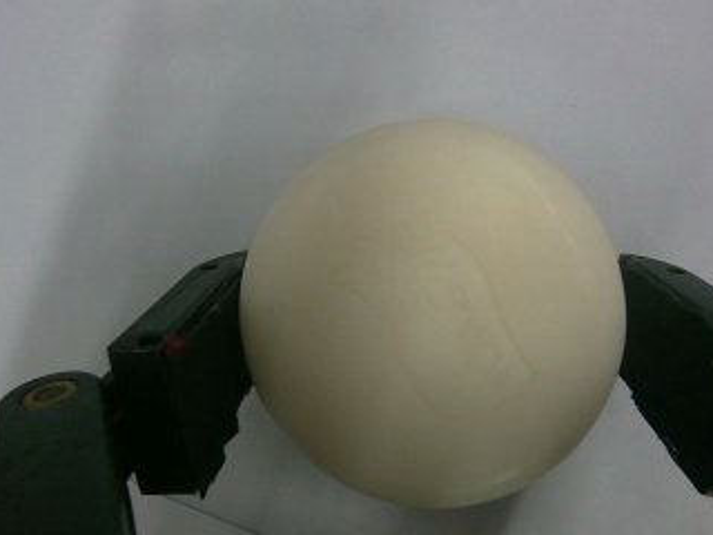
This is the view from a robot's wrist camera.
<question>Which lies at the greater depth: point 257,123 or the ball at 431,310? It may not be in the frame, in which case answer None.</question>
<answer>Point 257,123.</answer>
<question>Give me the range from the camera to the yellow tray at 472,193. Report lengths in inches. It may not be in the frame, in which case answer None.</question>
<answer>None</answer>
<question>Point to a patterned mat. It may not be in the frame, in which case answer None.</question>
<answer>None</answer>
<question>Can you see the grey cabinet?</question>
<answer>No.</answer>
